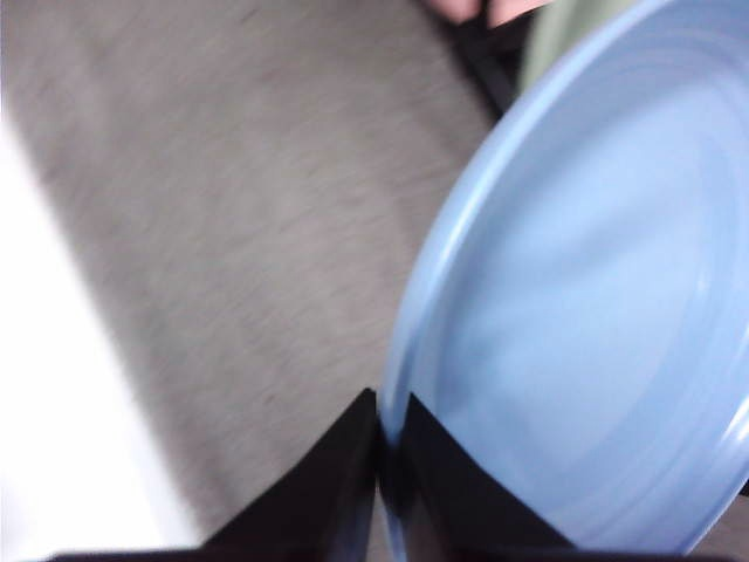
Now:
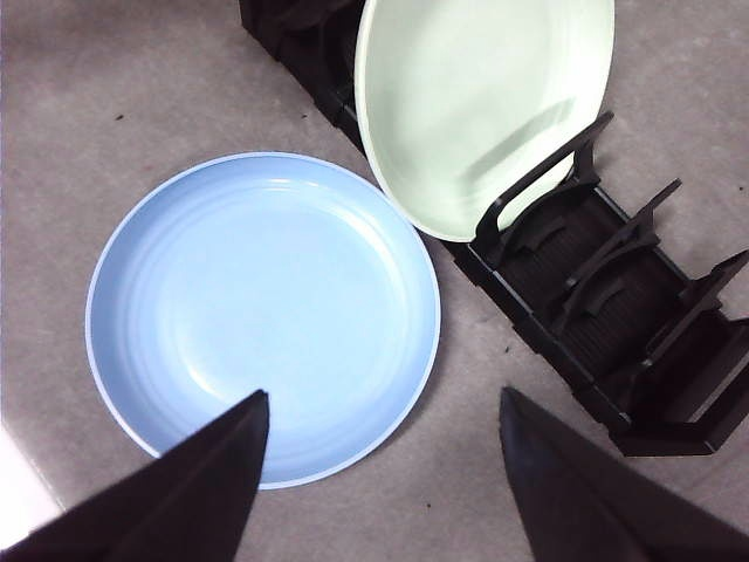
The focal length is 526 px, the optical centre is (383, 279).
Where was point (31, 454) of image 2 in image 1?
[107, 328]
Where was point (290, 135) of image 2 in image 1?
[426, 76]
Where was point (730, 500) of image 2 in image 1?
out of view
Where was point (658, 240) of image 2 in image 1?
out of view
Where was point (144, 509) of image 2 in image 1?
on the gripper
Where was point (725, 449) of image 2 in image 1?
out of view
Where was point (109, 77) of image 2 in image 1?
out of view
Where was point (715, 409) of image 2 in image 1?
out of view
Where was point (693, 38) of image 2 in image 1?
out of view
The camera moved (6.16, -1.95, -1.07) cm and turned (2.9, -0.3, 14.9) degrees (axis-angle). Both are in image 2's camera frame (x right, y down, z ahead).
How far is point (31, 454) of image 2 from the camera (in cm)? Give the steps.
Same point in image 1: (107, 328)
Lens distortion: small
Corrected for the turn = (107, 328) rotated by (-2.9, 0.3, -14.9) degrees = (133, 424)
Disparity in x = 133 - 31 = 102 px
Pixels from centre = 133 - 383 = -250 px
Depth = (focal length × move right - pixels from centre × move ahead) / disparity = (526 × 6.16 - (-250) × (-1.07)) / 102 = (3240.16 - 267.5) / 102 = 2972.66 / 102 = 29.1 cm
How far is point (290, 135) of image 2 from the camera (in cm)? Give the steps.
Same point in image 1: (426, 76)
Lens distortion: small
Corrected for the turn = (426, 76) rotated by (-2.9, 0.3, -14.9) degrees = (379, 101)
Disparity in x = 379 - 290 = 89 px
Pixels from centre = 379 - 383 = -4 px
Depth = (focal length × move right - pixels from centre × move ahead) / disparity = (526 × 6.16 - (-4) × (-1.07)) / 89 = (3240.16 - 4.28) / 89 = 3235.88 / 89 = 36.4 cm
